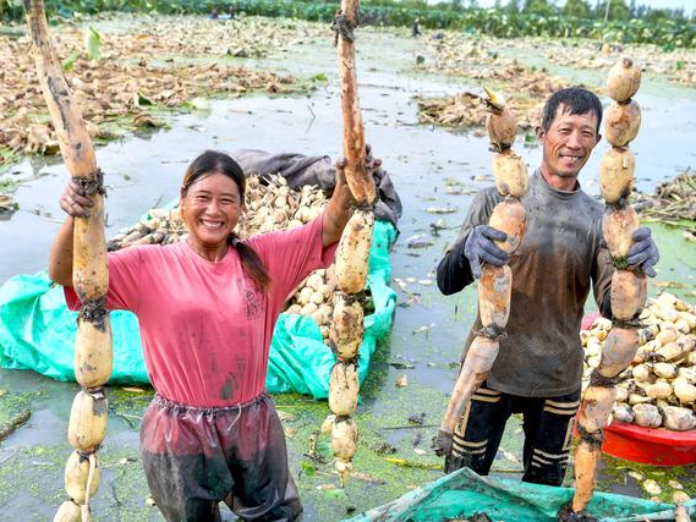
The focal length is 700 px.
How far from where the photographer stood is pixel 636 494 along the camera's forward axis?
125 inches

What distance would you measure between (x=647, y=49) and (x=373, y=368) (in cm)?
2871

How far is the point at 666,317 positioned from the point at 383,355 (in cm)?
163

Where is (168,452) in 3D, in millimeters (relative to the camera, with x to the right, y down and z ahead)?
(-547, 584, 2120)

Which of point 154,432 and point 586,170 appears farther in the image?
point 586,170

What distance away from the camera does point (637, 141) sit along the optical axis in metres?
11.4

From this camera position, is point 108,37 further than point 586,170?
Yes

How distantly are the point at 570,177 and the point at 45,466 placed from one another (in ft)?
8.42

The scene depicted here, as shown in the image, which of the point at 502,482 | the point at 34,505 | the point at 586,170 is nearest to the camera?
the point at 502,482

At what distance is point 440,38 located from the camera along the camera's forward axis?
30.8m

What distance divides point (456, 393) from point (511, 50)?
89.3 ft

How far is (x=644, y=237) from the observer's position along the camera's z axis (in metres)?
1.95

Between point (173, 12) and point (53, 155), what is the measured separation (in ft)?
102

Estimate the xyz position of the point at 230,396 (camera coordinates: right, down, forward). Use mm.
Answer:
(-359, 415, 2133)

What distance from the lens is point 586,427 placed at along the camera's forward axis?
6.99 ft

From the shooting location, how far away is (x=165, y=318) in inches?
79.8

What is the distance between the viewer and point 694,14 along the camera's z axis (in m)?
47.0

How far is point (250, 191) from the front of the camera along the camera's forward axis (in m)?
5.83

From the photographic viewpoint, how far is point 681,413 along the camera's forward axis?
10.4ft

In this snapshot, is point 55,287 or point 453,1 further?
point 453,1

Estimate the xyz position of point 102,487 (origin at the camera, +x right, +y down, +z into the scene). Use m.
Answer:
(-1.07, 0.99, 3.04)

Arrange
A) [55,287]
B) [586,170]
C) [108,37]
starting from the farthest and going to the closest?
[108,37] → [586,170] → [55,287]

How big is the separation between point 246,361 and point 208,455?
0.31m
